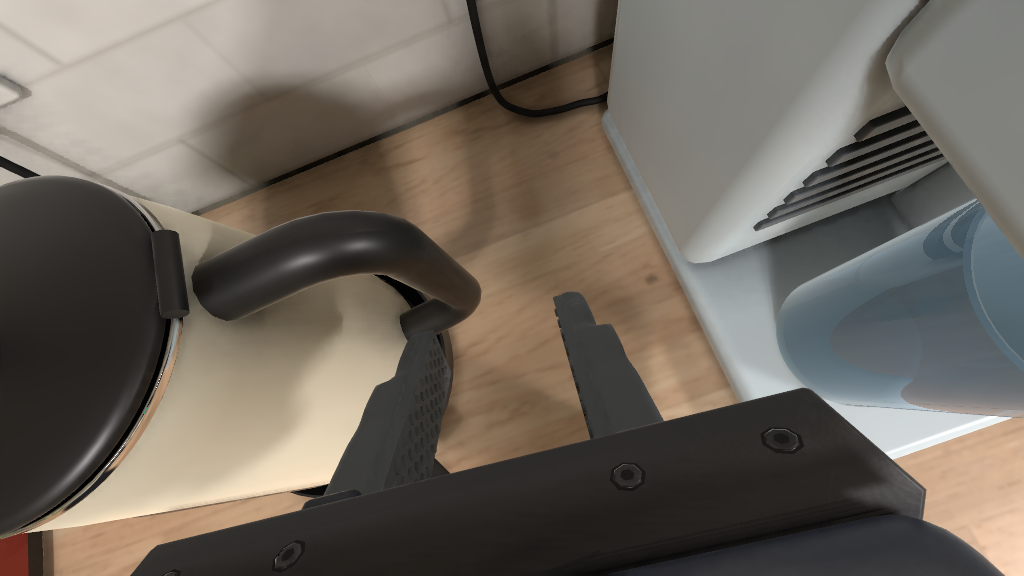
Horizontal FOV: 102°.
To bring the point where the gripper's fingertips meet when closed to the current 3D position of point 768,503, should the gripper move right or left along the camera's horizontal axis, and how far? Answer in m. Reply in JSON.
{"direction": "right", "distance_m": 0.034}

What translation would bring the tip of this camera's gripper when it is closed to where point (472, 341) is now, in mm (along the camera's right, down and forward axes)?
(-27, 25, 178)

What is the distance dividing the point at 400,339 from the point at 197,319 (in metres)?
0.14

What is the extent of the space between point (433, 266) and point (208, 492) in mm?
130

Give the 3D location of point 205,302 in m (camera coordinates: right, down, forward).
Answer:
(-0.105, 0.005, 0.142)

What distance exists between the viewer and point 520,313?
1.091 ft

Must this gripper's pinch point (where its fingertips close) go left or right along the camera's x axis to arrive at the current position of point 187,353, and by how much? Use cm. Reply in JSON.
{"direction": "left", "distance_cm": 10.1}

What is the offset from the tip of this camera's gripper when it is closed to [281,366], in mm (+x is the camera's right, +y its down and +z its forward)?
(-91, 15, 17)

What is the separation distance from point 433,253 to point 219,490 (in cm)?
13.4

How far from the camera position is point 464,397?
0.32 m

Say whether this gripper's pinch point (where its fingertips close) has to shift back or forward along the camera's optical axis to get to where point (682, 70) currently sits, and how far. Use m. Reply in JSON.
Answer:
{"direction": "forward", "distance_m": 0.038}

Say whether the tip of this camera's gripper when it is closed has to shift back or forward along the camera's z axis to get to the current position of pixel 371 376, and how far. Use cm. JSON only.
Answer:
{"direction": "forward", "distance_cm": 7.9}

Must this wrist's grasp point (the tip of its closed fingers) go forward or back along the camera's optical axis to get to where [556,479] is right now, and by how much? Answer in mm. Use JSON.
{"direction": "back", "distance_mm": 95}

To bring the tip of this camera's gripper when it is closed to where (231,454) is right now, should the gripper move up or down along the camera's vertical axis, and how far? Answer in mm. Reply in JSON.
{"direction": "down", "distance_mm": 47}

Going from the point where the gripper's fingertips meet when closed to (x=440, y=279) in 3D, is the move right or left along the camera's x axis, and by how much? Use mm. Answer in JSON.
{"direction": "left", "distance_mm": 28}

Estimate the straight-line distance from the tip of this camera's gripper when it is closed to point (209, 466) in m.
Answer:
0.12

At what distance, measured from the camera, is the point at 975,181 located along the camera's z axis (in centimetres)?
9.4

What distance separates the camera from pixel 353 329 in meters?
0.22

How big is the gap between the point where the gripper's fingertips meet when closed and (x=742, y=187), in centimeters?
12.7

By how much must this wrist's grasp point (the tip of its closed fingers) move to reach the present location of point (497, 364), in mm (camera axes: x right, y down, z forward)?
(-7, 42, 171)
